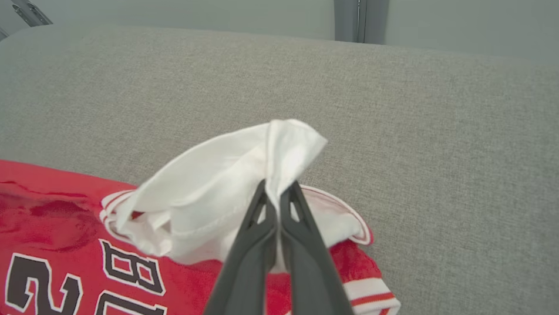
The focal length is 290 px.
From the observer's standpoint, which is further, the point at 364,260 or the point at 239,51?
the point at 239,51

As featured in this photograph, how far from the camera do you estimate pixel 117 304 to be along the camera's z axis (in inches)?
7.63

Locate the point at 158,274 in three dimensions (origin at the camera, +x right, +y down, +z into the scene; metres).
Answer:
(-0.086, 0.083, 0.199)

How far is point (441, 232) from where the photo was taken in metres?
0.184

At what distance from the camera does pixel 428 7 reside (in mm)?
472

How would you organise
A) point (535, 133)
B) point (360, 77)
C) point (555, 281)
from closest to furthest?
1. point (555, 281)
2. point (535, 133)
3. point (360, 77)

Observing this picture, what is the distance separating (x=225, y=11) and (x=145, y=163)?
1.526 feet

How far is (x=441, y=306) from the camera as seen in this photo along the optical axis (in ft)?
0.542

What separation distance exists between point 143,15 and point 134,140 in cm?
56.3

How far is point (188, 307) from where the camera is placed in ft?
0.609

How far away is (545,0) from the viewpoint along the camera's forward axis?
406 millimetres

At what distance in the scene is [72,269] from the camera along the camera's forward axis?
211 millimetres

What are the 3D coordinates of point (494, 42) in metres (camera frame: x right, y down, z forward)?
(0.353, -0.189, 0.483)

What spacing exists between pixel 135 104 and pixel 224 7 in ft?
1.282

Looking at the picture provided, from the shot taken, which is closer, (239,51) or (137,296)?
(137,296)

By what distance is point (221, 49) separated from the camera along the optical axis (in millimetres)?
322

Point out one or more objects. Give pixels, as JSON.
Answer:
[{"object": "sleeve", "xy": [238, 178]}]

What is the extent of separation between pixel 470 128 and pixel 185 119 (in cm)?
23.6
